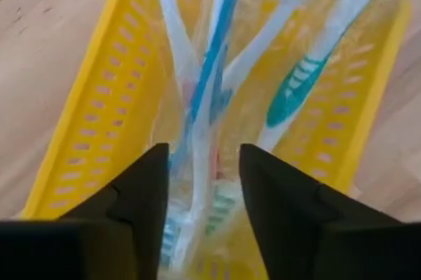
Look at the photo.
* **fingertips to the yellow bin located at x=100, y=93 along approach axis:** 35 mm.
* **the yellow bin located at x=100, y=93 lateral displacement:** 43 mm to the left.
